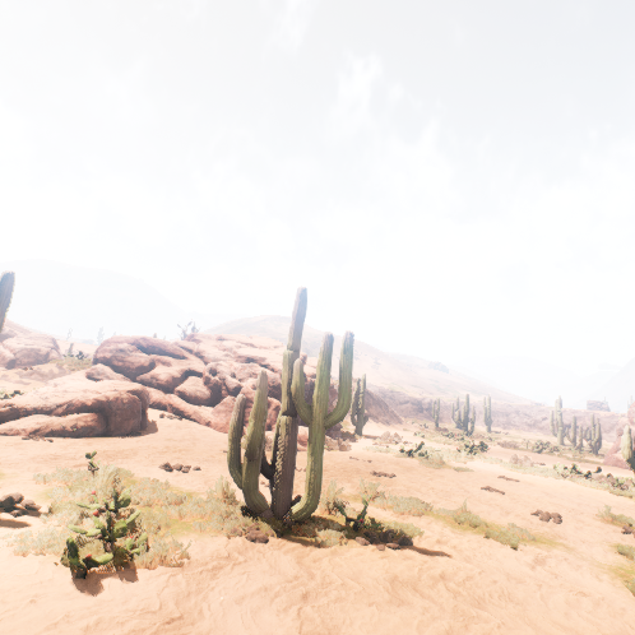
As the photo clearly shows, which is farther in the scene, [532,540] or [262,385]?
[532,540]

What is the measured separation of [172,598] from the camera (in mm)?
4054

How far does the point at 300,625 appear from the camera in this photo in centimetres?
382

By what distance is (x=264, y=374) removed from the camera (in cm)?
647

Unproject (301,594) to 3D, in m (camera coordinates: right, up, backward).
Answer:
(-0.17, -2.83, -4.39)

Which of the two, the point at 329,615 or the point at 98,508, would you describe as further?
the point at 98,508

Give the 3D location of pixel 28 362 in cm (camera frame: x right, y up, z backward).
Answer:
(-2493, -390, -3554)

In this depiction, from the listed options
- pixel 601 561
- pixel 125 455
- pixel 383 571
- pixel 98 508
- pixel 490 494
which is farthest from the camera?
pixel 490 494

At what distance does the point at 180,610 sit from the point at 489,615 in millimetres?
3085

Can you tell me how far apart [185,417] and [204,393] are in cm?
160

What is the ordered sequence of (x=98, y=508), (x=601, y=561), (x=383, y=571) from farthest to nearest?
1. (x=601, y=561)
2. (x=98, y=508)
3. (x=383, y=571)

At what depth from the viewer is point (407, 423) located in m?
39.3

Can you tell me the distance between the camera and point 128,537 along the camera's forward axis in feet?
17.6

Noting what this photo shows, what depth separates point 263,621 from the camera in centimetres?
386

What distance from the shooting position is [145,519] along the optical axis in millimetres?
5878

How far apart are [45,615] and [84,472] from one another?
15.4ft

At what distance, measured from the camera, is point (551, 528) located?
8.42 metres

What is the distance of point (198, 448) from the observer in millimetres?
12439

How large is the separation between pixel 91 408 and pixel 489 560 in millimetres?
11072

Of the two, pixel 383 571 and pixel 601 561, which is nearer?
pixel 383 571

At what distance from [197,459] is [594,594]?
8414mm

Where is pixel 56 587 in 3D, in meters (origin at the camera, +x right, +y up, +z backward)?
(-2.42, -2.50, -3.97)

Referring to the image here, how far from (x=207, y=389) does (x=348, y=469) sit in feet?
28.3
